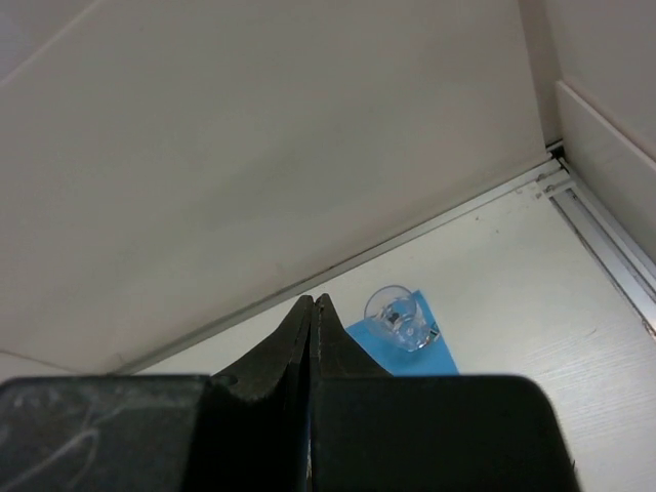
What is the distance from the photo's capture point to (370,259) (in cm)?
77.3

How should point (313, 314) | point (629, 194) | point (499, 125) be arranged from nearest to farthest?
point (313, 314) → point (629, 194) → point (499, 125)

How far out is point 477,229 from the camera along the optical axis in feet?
2.249

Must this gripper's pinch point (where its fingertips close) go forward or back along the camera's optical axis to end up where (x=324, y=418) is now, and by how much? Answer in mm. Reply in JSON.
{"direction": "back", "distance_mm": 118}

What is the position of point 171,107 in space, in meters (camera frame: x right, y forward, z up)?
(-0.210, 0.535, 0.189)

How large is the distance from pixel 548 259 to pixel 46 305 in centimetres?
91.3

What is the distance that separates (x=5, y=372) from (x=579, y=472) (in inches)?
42.34

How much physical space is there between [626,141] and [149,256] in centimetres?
74.3

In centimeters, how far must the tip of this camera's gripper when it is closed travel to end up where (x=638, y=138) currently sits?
48.5

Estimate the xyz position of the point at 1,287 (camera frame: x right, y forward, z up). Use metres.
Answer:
(-0.604, 0.736, -0.071)

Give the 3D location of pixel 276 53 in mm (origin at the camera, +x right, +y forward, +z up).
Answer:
(-67, 507, 246)

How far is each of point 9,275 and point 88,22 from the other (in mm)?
502

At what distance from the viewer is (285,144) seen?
1.979ft

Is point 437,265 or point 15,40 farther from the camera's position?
point 437,265

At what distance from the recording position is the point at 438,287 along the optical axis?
667mm

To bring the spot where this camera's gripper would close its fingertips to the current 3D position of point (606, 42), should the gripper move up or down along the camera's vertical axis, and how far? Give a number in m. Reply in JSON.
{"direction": "up", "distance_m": 0.236}

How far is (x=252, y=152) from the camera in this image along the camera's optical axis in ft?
1.986

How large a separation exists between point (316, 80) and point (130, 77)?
0.767 feet

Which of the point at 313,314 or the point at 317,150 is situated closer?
the point at 313,314

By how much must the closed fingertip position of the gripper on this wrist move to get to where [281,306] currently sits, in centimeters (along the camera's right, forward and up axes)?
(-9.4, 68.3, -9.9)

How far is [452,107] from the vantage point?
600 mm

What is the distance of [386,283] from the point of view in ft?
2.378

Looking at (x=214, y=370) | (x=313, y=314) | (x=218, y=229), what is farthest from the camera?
(x=214, y=370)

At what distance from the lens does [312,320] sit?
113mm

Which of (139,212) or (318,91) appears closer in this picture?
(318,91)

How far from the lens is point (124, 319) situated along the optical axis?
865mm

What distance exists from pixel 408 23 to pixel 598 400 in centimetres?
51.6
